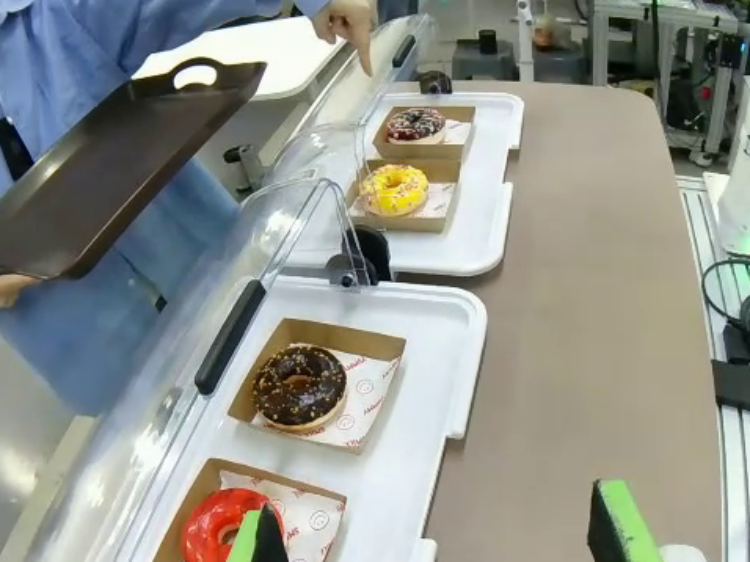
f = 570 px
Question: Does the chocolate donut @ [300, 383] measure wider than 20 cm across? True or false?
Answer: False

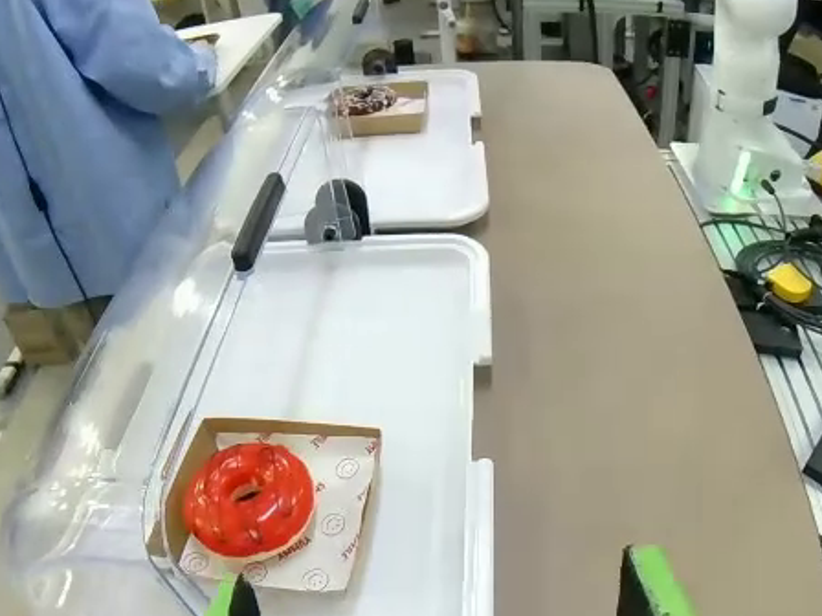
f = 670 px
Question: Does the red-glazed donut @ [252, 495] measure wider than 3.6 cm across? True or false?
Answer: True

